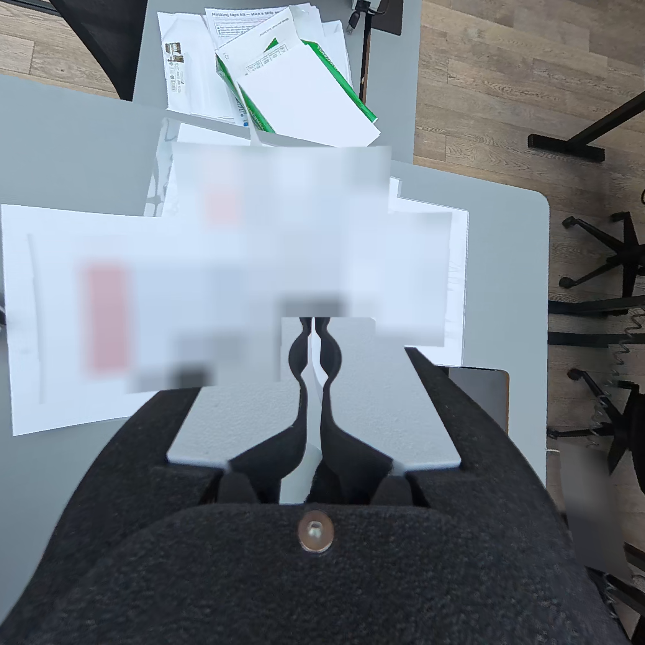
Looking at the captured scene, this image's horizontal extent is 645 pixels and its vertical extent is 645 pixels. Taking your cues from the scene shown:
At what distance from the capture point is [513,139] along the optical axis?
6.312 ft

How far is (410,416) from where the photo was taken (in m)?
0.075

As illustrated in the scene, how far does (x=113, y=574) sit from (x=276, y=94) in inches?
35.71

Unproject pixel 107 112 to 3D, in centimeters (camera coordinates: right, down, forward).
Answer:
(-24.4, -23.8, 33.8)

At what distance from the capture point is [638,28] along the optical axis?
221.0 centimetres

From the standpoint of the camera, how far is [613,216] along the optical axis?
79.76 inches

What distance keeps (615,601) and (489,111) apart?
2852 millimetres

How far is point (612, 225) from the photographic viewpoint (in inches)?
80.59

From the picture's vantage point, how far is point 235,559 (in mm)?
47

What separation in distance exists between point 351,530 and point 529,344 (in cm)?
49.3

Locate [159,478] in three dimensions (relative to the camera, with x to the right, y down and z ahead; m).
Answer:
(-0.032, 0.030, 0.060)

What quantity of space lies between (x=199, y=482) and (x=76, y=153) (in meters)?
0.425

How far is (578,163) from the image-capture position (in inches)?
79.62

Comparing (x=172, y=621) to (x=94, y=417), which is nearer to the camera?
(x=172, y=621)

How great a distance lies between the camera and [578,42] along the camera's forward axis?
208.2cm

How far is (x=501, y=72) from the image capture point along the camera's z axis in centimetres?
193.3

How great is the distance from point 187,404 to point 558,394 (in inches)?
92.05

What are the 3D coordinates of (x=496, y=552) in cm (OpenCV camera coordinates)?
(2.7, 3.6, 5.0)

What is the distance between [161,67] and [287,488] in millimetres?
1000

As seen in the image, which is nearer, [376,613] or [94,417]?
[376,613]
